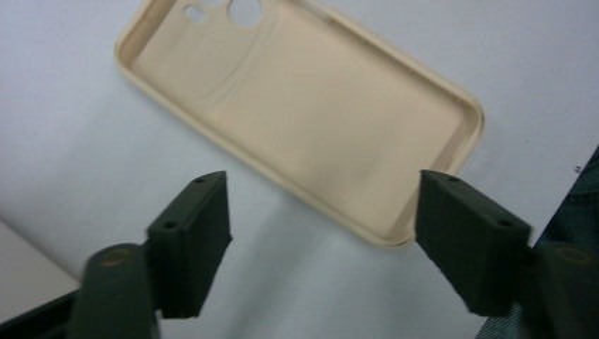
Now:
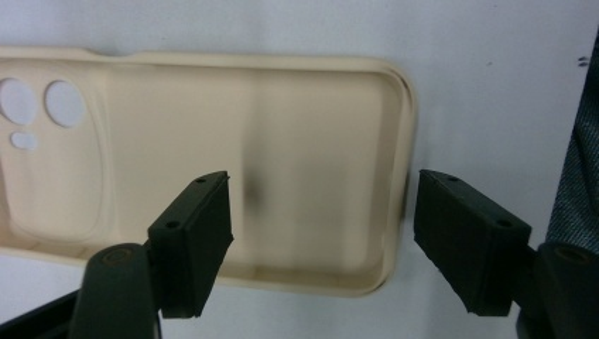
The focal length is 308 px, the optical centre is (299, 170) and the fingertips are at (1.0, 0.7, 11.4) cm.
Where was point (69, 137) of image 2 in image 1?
[231, 32]
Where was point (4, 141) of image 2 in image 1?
[179, 7]
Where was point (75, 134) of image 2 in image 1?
[237, 33]
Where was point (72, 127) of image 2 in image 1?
[239, 27]
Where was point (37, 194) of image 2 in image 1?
[172, 53]
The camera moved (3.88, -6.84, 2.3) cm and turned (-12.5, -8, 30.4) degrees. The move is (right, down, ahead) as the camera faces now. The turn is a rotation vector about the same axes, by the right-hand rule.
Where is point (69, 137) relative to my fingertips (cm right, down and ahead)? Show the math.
In image 1: (231, 32)
Lens distortion: small
Without the rotation = (231, 32) rotated by (12.5, 8, -30.4) degrees = (185, 1)
Shift in y = 1 - 137 = -136 px
Pixels from centre = 1 - 170 = -169 px
Depth = (focal length * move down - pixels from centre * move ahead) / shift = (308 * (-6.84) - (-169) * 2.3) / (-136) = (-2106.72 - (-388.7)) / (-136) = -1718.02 / (-136) = 12.6 cm
Right of the camera = (x - centre x) * depth / focal length = (69 - 299) * 12.6 / 308 = -9.4 cm
Down from the camera = (y - centre y) * depth / focal length = (137 - 170) * 12.6 / 308 = -1.4 cm
From the fingertips = (right, down, depth) - fingertips = (-9.4, -1.4, 12.6) - (1.0, 0.7, 11.4) = (-10.4, -2.1, 1.2) cm
Between the fingers? no
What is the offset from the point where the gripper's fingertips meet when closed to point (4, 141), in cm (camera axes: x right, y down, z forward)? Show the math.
In image 1: (179, 7)
Lens distortion: small
Without the rotation = (179, 7) rotated by (12.5, 8, -30.4) degrees = (127, 9)
Shift in y = 9 - 141 = -132 px
Pixels from centre = 9 - 170 = -161 px
Depth = (focal length * move down - pixels from centre * move ahead) / shift = (308 * (-6.84) - (-161) * 2.3) / (-132) = (-2106.72 - (-370.3)) / (-132) = -1736.42 / (-132) = 13.2 cm
Right of the camera: about -12.8 cm
Down from the camera: about -1.2 cm
From the fingertips = (right, down, depth) - fingertips = (-12.8, -1.2, 13.2) - (1.0, 0.7, 11.4) = (-13.8, -1.9, 1.8) cm
Between the fingers? no
